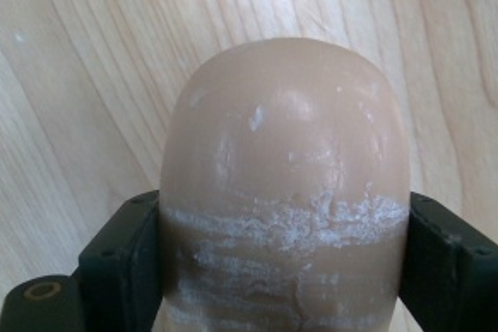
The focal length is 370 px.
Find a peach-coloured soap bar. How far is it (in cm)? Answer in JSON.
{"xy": [283, 207], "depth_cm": 6.9}
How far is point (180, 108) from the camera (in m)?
0.077
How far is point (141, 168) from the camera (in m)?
0.119
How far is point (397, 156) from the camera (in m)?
0.076
